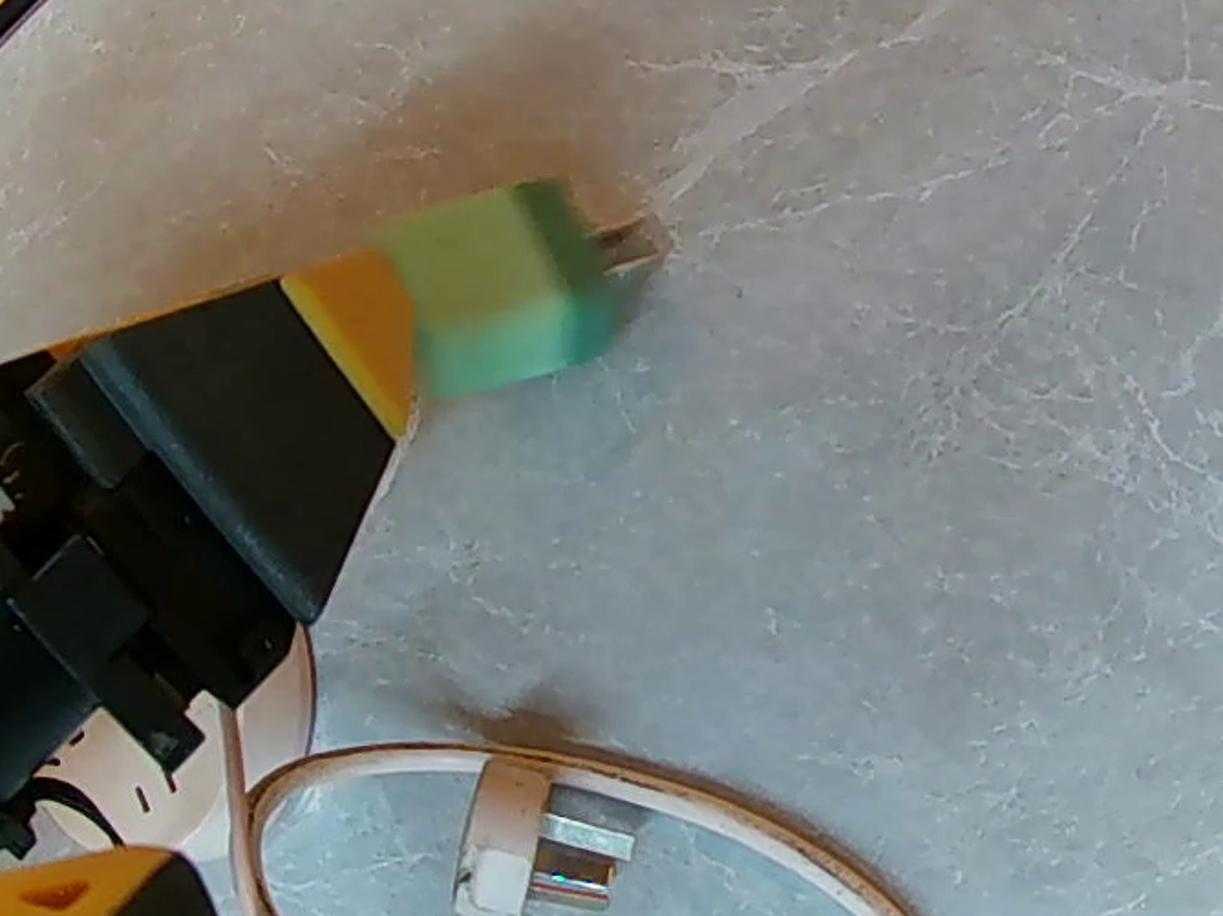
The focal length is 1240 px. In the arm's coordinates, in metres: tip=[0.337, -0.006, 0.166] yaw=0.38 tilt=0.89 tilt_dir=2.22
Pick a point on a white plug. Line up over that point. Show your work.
White plug: at (525, 845)
Spot straight below the gripper: (970, 803)
Gap right in the picture ~ -0.090 m
Gap up in the picture ~ -0.008 m
Picture right, in the arm's axes = (cos(yaw), sin(yaw)) = (cos(0.38), sin(0.38)) = (0.929, 0.371)
Picture up, in the arm's axes = (-sin(yaw), cos(yaw)) = (-0.371, 0.929)
Move = gap right * picture right + gap up * picture up = -0.090 * (0.929, 0.371) + (-0.008) * (-0.371, 0.929) = (-0.081, -0.041) m
Target = tip + move = (0.337, -0.006) + (-0.081, -0.041) = (0.256, -0.047) m
Length of the move = sqrt((-0.081)**2 + (-0.041)**2) = 0.091 m
Lined up to begin with (within 0.02 m)? 0.091 >= 0.02, so no
